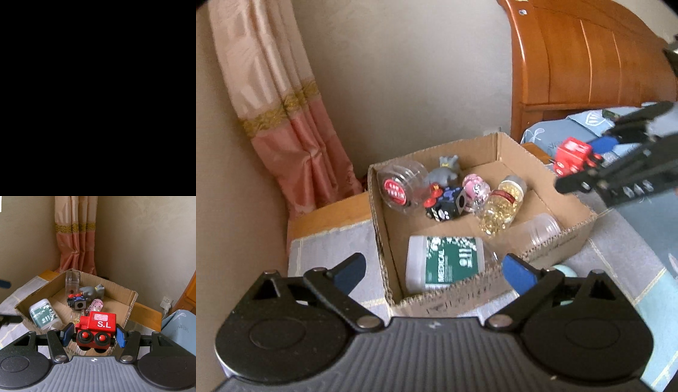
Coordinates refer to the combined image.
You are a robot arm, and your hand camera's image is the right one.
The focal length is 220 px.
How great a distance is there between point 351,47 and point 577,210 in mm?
828

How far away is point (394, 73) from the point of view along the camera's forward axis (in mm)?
729

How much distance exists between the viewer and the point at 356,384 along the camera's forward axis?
3.5 cm

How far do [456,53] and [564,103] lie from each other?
469 mm

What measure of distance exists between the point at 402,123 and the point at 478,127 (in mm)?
335

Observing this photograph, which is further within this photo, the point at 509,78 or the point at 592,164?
the point at 509,78

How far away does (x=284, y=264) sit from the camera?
537 millimetres

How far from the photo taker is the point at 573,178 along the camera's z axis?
6.59 inches

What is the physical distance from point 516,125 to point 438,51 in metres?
0.425

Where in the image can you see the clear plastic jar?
[543,231]

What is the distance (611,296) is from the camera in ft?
0.204

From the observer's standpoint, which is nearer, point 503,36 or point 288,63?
point 288,63

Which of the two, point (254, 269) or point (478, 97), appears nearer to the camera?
point (254, 269)

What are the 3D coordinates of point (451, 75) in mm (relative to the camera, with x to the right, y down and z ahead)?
(65, -496, 782)

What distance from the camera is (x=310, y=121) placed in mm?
531

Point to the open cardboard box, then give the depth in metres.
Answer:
(576, 234), 0.218 metres

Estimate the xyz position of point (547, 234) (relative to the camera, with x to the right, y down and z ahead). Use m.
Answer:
(0.132, 0.037, 0.237)

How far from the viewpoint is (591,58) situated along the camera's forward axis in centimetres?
63.1

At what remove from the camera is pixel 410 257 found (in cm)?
23.6
